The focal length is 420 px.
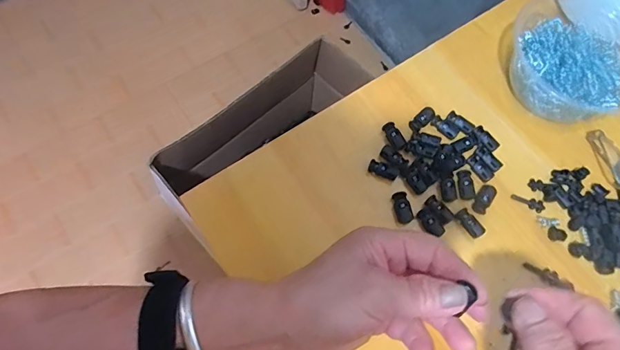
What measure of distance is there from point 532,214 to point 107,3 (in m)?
1.198

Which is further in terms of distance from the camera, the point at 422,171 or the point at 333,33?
the point at 333,33

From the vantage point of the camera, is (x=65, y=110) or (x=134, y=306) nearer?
(x=134, y=306)

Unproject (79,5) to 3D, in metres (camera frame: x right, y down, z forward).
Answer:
(-0.619, -0.454, 1.142)

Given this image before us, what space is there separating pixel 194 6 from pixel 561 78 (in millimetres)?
1035

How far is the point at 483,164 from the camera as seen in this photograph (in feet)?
1.290

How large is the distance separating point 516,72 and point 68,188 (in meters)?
0.932

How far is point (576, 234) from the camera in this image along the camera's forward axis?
37.3cm

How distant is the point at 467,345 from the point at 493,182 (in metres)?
0.180

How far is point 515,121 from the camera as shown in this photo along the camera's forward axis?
423 mm

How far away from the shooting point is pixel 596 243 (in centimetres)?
36.5

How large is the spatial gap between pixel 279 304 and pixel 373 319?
5.1 cm

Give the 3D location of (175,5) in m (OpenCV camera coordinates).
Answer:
(-0.377, -0.473, 1.186)

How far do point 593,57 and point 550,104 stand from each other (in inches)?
2.92

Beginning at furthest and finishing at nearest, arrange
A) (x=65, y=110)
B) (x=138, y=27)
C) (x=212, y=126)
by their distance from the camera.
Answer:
(x=138, y=27) > (x=65, y=110) > (x=212, y=126)

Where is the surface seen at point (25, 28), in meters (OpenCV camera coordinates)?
(-0.758, -0.389, 1.133)

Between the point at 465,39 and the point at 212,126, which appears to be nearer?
the point at 465,39

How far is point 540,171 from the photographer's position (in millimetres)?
398

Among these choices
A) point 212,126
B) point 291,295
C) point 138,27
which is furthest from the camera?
point 138,27

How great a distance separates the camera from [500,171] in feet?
1.288

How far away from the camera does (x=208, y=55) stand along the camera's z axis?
3.554 ft

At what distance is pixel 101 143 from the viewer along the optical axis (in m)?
1.012

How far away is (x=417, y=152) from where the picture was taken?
0.393m
